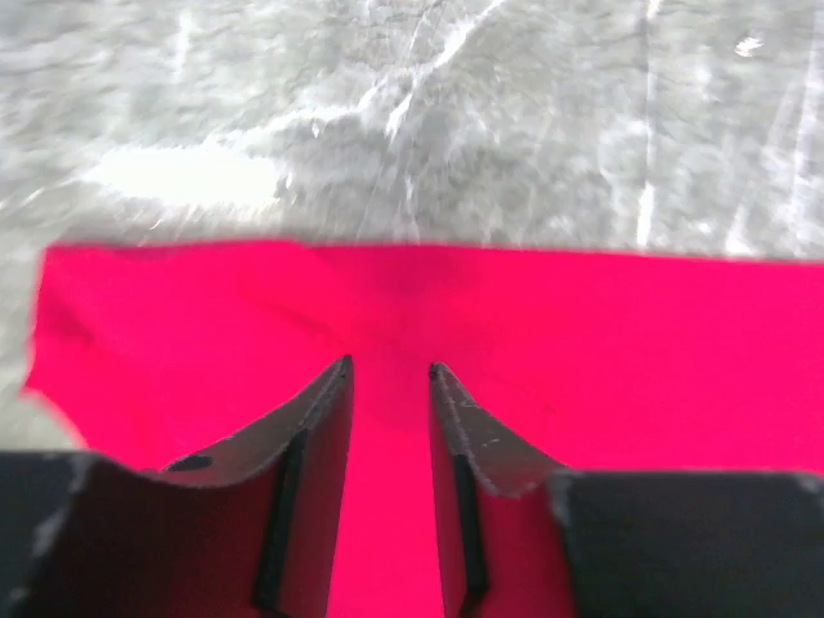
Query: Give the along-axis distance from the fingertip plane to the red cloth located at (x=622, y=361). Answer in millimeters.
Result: approximately 81 millimetres
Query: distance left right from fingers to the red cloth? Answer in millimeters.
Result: right 126 millimetres
